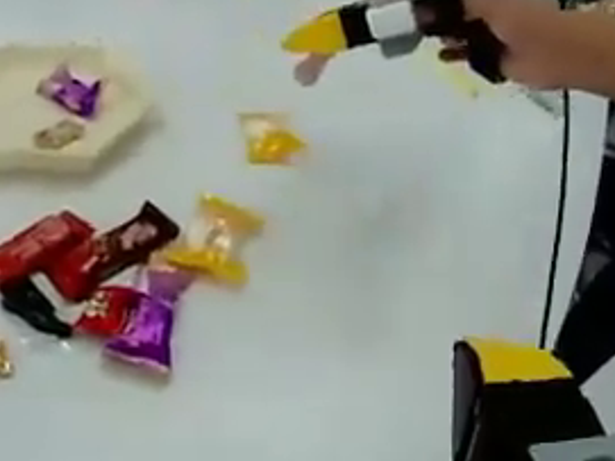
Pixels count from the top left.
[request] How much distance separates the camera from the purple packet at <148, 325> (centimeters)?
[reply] around 26.4 centimeters
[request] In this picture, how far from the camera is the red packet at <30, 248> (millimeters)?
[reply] around 274 millimeters
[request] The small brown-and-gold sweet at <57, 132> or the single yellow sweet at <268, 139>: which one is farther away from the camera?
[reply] the single yellow sweet
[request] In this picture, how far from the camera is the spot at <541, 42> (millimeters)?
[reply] around 287 millimeters
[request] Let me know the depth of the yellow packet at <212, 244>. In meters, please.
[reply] around 0.325 meters
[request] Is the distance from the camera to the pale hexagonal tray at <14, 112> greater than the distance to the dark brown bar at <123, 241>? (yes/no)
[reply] yes
